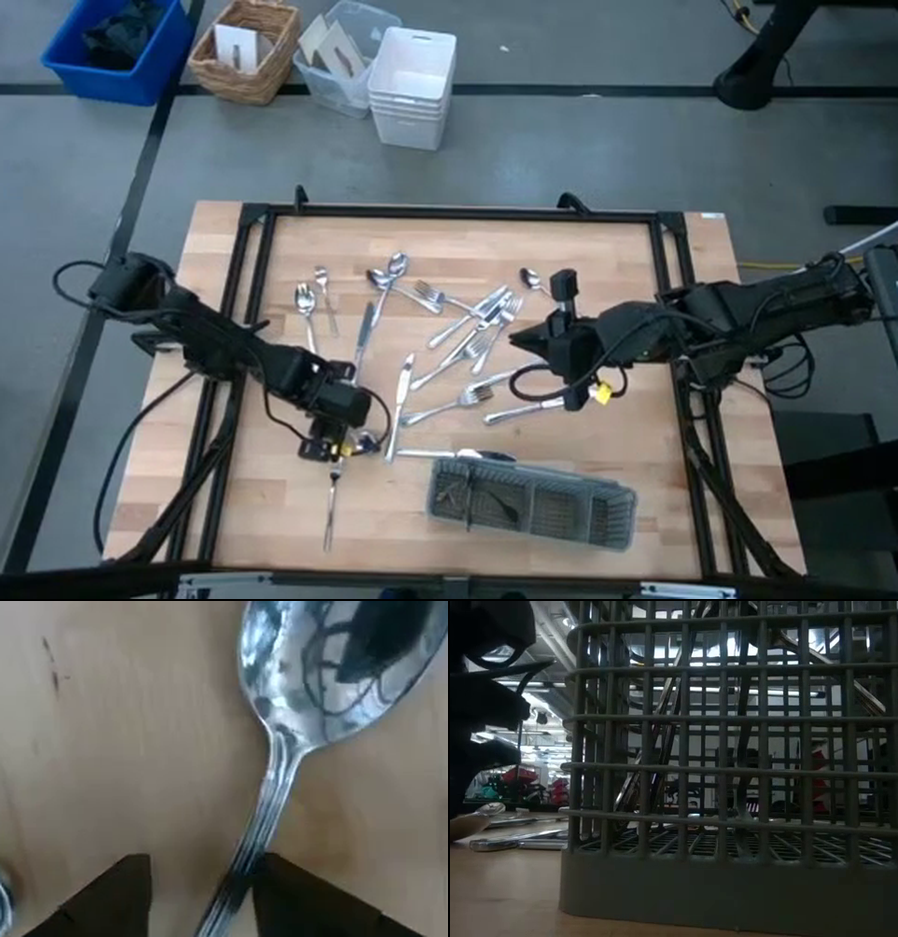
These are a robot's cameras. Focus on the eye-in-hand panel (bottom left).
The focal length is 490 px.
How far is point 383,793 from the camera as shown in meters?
0.116

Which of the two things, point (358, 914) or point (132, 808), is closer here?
point (358, 914)

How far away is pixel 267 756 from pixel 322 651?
0.024 meters

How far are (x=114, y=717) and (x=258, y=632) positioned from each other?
1.31 inches

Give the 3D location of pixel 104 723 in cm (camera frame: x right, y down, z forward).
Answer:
(-2.5, -1.0, 9.9)

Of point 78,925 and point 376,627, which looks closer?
point 78,925

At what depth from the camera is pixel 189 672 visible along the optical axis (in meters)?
0.102

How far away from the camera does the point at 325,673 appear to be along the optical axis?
101 mm

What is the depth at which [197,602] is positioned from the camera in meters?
0.101

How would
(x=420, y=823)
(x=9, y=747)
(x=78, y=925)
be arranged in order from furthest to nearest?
1. (x=420, y=823)
2. (x=9, y=747)
3. (x=78, y=925)

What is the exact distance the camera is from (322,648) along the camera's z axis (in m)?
0.100

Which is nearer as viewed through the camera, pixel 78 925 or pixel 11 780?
pixel 78 925

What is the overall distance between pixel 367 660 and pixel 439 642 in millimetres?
15

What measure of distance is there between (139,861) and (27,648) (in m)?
0.049

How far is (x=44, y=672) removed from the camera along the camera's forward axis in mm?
95

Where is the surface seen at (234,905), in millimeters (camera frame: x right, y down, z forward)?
(2, 30, 107)

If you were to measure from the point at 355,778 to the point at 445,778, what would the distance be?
0.021 meters

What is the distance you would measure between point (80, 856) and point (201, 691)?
1.73 inches

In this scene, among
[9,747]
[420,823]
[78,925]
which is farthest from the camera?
[420,823]

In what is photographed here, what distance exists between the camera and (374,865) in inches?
4.63

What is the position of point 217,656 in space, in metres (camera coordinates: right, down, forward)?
(-0.002, -0.023, 0.103)

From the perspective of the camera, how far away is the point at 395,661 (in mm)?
103

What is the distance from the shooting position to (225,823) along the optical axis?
4.24 inches
